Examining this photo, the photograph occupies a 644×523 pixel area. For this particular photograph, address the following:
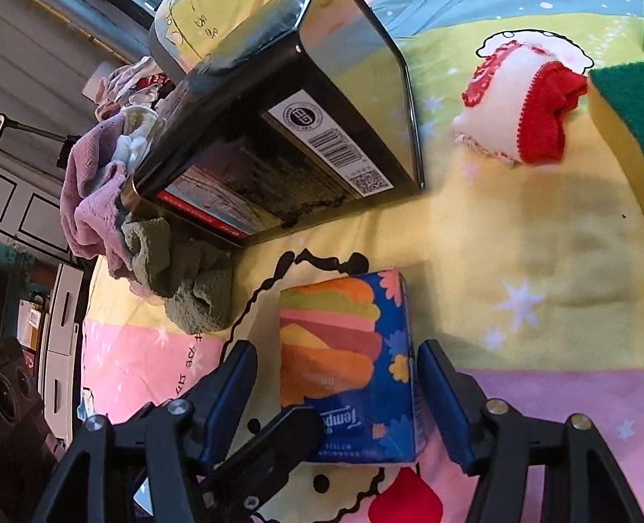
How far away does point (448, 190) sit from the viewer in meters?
0.130

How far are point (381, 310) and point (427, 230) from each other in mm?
48

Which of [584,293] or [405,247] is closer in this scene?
[584,293]

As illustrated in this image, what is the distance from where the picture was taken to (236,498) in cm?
6.5

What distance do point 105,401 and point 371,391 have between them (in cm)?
33.7

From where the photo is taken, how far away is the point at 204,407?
0.248 feet

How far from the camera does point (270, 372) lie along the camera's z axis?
0.493ft

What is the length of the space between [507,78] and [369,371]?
0.126 meters

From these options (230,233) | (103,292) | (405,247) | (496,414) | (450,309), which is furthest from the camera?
(103,292)

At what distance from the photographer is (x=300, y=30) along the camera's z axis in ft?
0.225

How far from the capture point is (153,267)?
0.145 metres

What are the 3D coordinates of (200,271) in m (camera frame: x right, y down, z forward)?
(-0.074, 0.005, 0.177)

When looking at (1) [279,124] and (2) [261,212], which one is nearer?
(1) [279,124]

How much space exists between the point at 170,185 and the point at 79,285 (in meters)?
2.148

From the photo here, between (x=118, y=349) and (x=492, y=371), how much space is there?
1.116ft

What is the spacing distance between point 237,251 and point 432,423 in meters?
0.153

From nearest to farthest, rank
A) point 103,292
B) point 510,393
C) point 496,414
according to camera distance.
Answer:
point 496,414 < point 510,393 < point 103,292

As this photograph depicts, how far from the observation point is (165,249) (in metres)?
0.154

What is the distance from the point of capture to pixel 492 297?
0.104m

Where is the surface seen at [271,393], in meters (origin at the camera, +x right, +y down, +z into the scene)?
(-0.026, 0.067, 0.145)

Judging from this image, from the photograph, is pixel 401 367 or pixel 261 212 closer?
pixel 401 367

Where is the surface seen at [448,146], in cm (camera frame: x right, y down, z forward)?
(6.3, -5.8, 13.8)

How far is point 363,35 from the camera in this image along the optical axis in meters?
0.115
